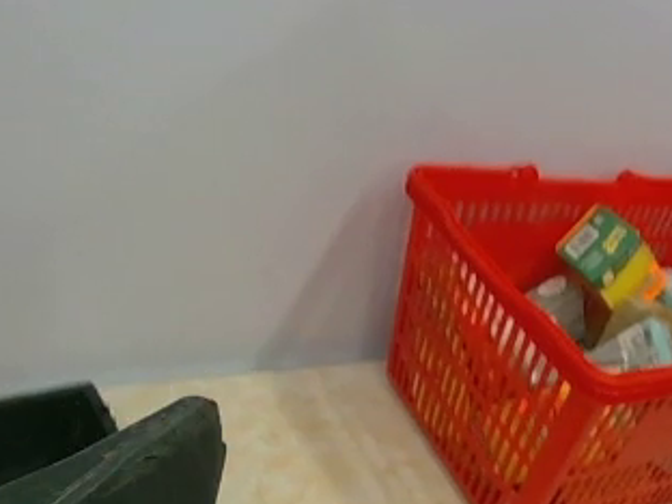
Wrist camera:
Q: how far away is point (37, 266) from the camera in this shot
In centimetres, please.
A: 73.5
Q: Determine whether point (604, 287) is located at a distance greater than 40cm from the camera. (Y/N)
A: Y.
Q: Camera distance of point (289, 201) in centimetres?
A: 79.3
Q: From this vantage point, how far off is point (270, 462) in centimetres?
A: 76.8
